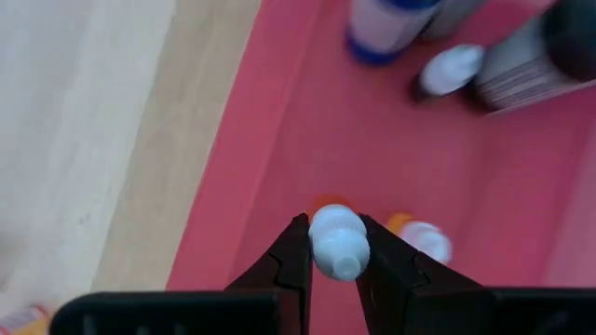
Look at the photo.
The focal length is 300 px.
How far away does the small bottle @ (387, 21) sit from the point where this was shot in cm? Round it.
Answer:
about 13 centimetres
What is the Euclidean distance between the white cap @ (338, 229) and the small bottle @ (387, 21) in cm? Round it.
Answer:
about 9 centimetres
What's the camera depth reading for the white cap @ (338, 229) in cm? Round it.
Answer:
about 8 centimetres
